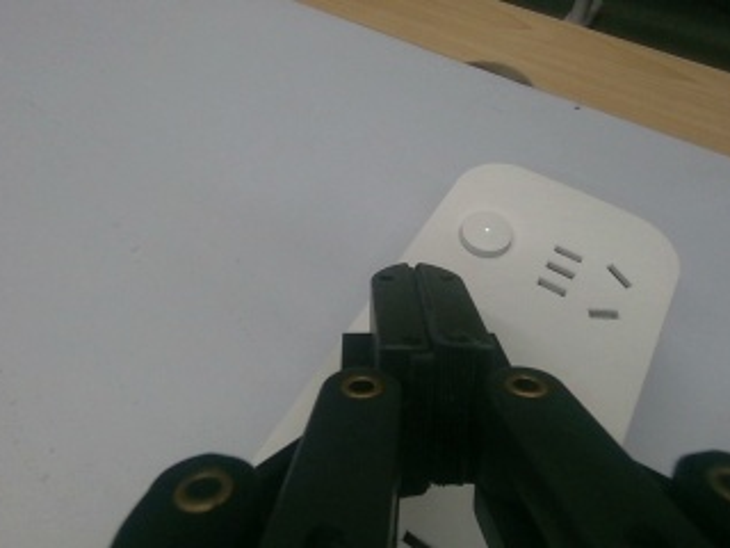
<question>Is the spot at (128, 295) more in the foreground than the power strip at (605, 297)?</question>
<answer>no</answer>
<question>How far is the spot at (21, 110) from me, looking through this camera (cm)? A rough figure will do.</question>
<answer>21 centimeters</answer>
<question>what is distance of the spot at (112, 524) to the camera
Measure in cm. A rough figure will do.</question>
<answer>12 centimeters</answer>
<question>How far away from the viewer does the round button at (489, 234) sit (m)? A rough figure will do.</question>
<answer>0.14 meters</answer>
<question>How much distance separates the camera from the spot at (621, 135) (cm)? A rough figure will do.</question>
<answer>21 centimeters</answer>
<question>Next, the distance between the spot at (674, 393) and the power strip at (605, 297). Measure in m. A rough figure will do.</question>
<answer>0.05 meters</answer>
